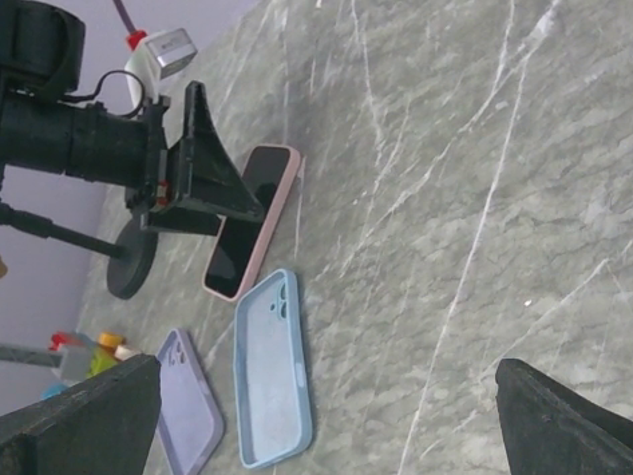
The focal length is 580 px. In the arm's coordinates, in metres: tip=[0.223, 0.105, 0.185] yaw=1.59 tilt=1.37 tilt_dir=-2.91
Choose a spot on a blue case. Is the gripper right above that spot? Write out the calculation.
Blue case: pixel (272, 394)
Going straight down, the gripper lands at: (620, 445)
Error right in the picture ≈ -0.254 m
Error up in the picture ≈ 0.068 m
Picture right, in the arm's axes = (cos(yaw), sin(yaw)) = (cos(1.59), sin(1.59)) = (-0.019, 1.000)
Picture up, in the arm's axes = (-sin(yaw), cos(yaw)) = (-1.000, -0.019)
Move = error right · picture right + error up · picture up = -0.254 · (-0.019, 1.000) + 0.068 · (-1.000, -0.019) = (-0.063, -0.255) m
Goal = tip + move = (0.223, 0.105) + (-0.063, -0.255) = (0.160, -0.150) m
Distance to move = √((-0.063)² + (-0.255)²) = 0.263 m
Lined up (within 0.02 m)? 0.263 ≥ 0.02, so no
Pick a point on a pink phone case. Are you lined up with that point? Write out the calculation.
Pink phone case: pixel (296, 166)
Going straight down, the gripper lands at: (620, 445)
Error right in the picture ≈ -0.240 m
Error up in the picture ≈ 0.275 m
Picture right, in the arm's axes = (cos(yaw), sin(yaw)) = (cos(1.59), sin(1.59)) = (-0.019, 1.000)
Picture up, in the arm's axes = (-sin(yaw), cos(yaw)) = (-1.000, -0.019)
Move = error right · picture right + error up · picture up = -0.240 · (-0.019, 1.000) + 0.275 · (-1.000, -0.019) = (-0.270, -0.245) m
Goal = tip + move = (0.223, 0.105) + (-0.270, -0.245) = (-0.047, -0.140) m
Distance to move = √((-0.270)² + (-0.245)²) = 0.365 m
Lined up (within 0.02 m)? 0.365 ≥ 0.02, so no
